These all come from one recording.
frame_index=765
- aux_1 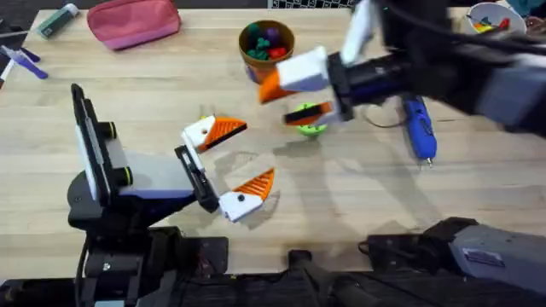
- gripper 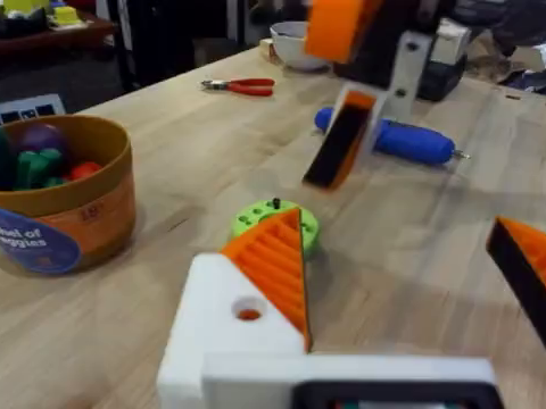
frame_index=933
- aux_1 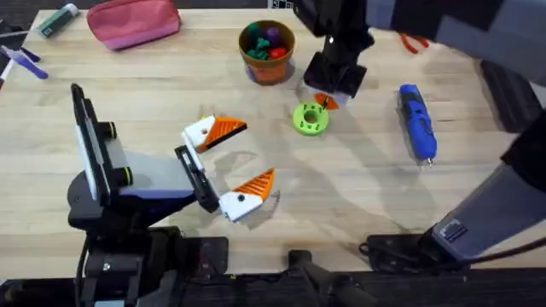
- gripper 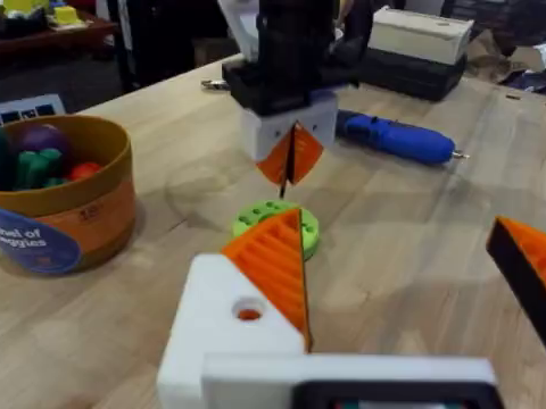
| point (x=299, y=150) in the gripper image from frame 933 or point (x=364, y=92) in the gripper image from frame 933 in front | point (x=299, y=150) in the gripper image from frame 933 |
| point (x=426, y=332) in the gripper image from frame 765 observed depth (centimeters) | 34.2 |
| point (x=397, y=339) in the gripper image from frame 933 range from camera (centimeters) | 33.7 |
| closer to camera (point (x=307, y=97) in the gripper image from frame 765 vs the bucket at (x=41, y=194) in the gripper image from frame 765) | bucket at (x=41, y=194) in the gripper image from frame 765 |
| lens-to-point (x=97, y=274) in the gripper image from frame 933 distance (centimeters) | 39.1 |
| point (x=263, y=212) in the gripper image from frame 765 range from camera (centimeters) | 43.7 |
